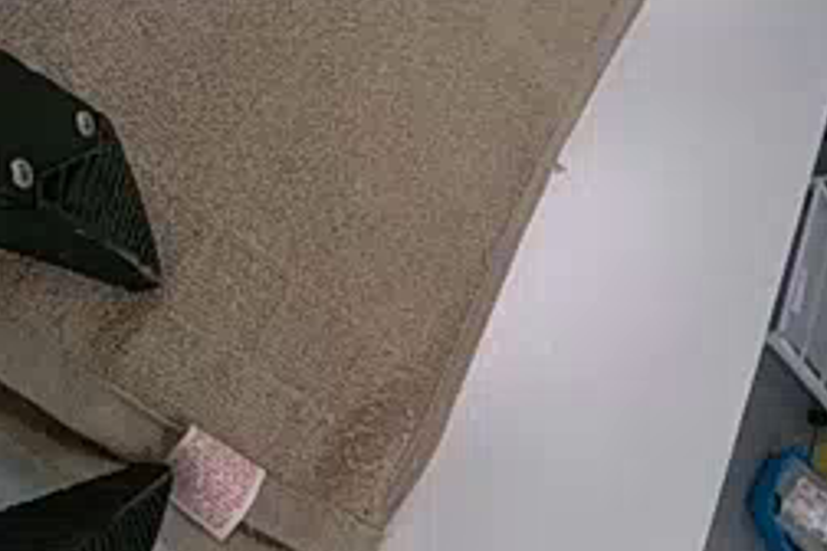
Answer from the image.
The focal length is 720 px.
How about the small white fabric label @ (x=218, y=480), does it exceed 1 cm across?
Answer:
yes
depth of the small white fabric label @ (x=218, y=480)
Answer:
Maybe 19.5 cm.
